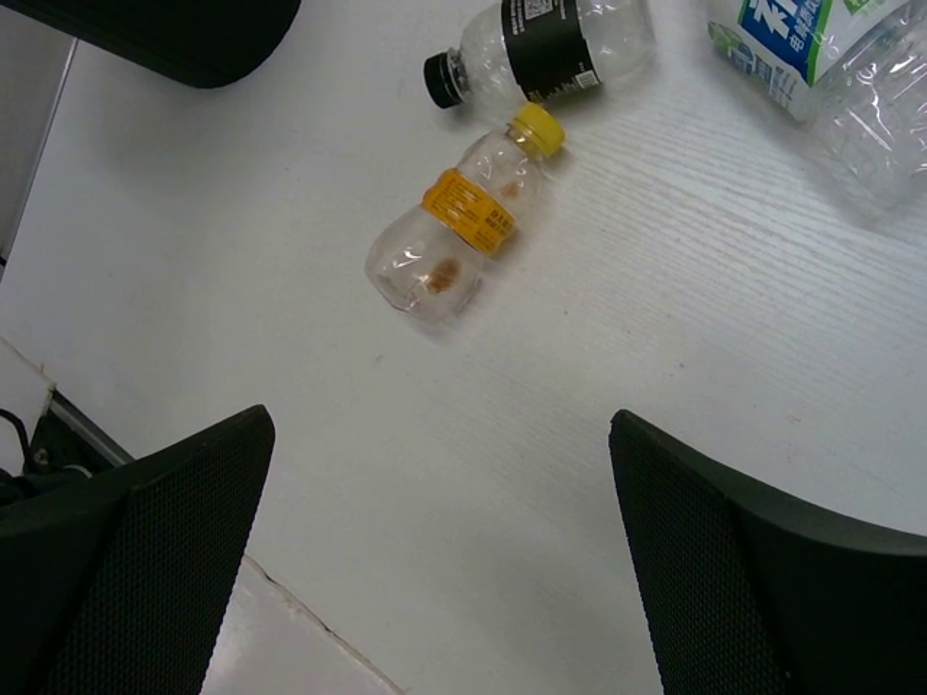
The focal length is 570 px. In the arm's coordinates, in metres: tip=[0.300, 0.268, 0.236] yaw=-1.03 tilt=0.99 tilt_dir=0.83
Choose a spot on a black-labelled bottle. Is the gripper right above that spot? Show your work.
Black-labelled bottle: pixel (545, 44)
Going straight down, the gripper lands at: (596, 398)
Error right in the image ~ -0.015 m
Error up in the image ~ 0.196 m
Image right, in the arm's axes = (cos(yaw), sin(yaw)) = (cos(-1.03), sin(-1.03)) = (0.515, -0.857)
Image up, in the arm's axes = (-sin(yaw), cos(yaw)) = (0.857, 0.515)
Move = error right * image right + error up * image up = -0.015 * (0.515, -0.857) + 0.196 * (0.857, 0.515) = (0.160, 0.114) m
Goal = tip + move = (0.300, 0.268) + (0.160, 0.114) = (0.460, 0.382) m
Distance to move = sqrt(0.160**2 + 0.114**2) = 0.196 m
Lined up (within 0.02 m)? 0.196 >= 0.02, so no
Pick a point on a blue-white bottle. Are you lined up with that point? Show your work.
Blue-white bottle: pixel (811, 58)
Going straight down, the gripper lands at: (596, 398)
Error right in the image ~ 0.110 m
Error up in the image ~ 0.159 m
Image right, in the arm's axes = (cos(yaw), sin(yaw)) = (cos(-1.03), sin(-1.03)) = (0.515, -0.857)
Image up, in the arm's axes = (-sin(yaw), cos(yaw)) = (0.857, 0.515)
Move = error right * image right + error up * image up = 0.110 * (0.515, -0.857) + 0.159 * (0.857, 0.515) = (0.193, -0.012) m
Goal = tip + move = (0.300, 0.268) + (0.193, -0.012) = (0.493, 0.256) m
Distance to move = sqrt(0.193**2 + (-0.012)**2) = 0.193 m
Lined up (within 0.02 m)? 0.193 >= 0.02, so no
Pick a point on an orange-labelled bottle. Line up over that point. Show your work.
Orange-labelled bottle: pixel (449, 233)
Going straight down, the gripper lands at: (596, 398)
Error right in the image ~ -0.083 m
Error up in the image ~ 0.101 m
Image right, in the arm's axes = (cos(yaw), sin(yaw)) = (cos(-1.03), sin(-1.03)) = (0.515, -0.857)
Image up, in the arm's axes = (-sin(yaw), cos(yaw)) = (0.857, 0.515)
Move = error right * image right + error up * image up = -0.083 * (0.515, -0.857) + 0.101 * (0.857, 0.515) = (0.044, 0.123) m
Goal = tip + move = (0.300, 0.268) + (0.044, 0.123) = (0.344, 0.391) m
Distance to move = sqrt(0.044**2 + 0.123**2) = 0.131 m
Lined up before moving (within 0.02 m)? 0.131 >= 0.02, so no
